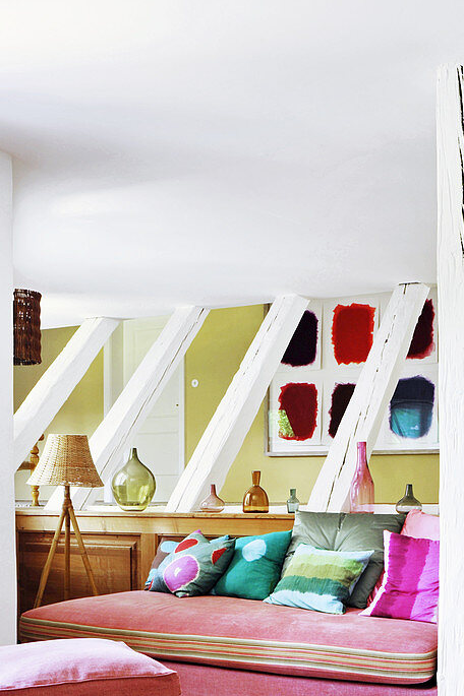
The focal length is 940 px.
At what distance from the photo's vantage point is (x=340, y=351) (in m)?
7.74

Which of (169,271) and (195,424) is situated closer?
(169,271)

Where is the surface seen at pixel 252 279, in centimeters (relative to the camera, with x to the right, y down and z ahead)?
(14, -45, 625)

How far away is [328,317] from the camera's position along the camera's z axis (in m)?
7.85

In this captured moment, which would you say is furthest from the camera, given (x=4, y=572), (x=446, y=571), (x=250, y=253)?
(x=250, y=253)

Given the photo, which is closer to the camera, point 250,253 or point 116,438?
point 250,253

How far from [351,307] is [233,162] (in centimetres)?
368

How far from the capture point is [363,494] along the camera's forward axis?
5.58 metres

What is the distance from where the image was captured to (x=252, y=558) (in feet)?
15.6

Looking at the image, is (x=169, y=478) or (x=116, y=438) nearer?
(x=116, y=438)

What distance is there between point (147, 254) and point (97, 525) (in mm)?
1854

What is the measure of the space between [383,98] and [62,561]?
4.03 m

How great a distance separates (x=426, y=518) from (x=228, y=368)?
3966 millimetres

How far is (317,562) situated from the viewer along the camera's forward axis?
14.6 ft

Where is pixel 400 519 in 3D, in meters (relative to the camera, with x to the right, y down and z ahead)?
(0.85, 0.87, 4.65)

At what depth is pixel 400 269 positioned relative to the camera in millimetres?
6004

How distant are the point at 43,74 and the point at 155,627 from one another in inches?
95.7

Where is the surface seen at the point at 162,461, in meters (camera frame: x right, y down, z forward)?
(-0.63, 1.04, 8.50)

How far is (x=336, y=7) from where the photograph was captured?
9.47 ft

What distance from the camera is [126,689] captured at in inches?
110

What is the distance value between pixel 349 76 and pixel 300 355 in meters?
4.69

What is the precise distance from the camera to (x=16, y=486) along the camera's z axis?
30.5ft

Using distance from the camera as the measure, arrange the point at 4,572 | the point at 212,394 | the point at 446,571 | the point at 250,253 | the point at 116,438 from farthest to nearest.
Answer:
the point at 212,394
the point at 116,438
the point at 250,253
the point at 4,572
the point at 446,571
